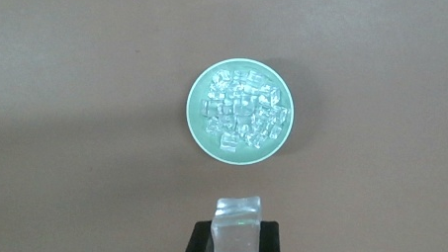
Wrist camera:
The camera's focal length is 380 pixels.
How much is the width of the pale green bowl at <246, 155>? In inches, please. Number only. 5.3
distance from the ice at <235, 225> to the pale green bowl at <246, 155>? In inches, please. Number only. 14.2
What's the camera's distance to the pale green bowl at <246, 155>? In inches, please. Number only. 19.9
